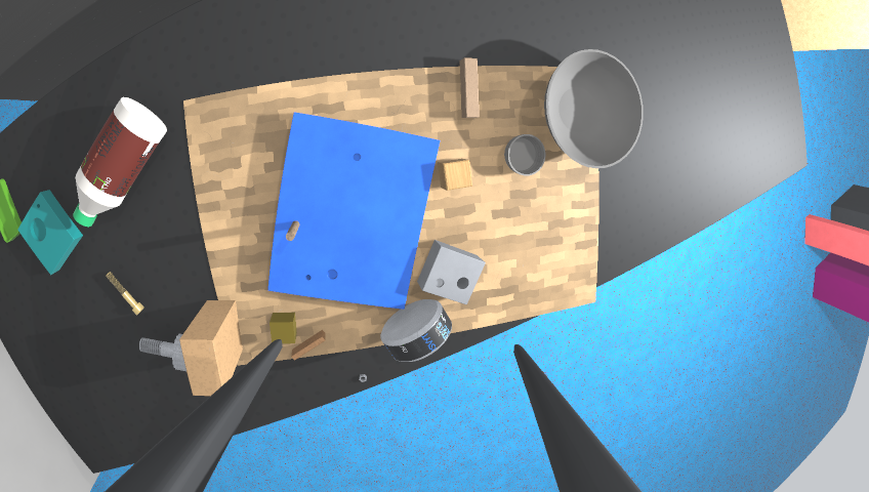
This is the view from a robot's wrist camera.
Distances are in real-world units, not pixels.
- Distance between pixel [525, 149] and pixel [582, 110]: 0.104 metres
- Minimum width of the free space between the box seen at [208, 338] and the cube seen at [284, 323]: 0.047 metres
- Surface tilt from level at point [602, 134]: 40°
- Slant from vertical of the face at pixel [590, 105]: 89°
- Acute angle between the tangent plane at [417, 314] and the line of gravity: 0°
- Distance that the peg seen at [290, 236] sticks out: 0.060 metres
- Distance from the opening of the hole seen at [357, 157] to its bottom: 0.004 metres
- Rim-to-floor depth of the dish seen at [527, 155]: 0.019 metres
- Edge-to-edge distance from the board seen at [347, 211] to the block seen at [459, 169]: 0.007 metres
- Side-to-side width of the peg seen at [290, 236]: 0.009 metres
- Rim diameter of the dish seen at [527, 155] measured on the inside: 0.048 metres
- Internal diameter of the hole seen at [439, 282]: 0.012 metres
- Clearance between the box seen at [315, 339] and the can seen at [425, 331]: 0.071 metres
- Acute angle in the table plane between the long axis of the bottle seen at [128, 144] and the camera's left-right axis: 47°
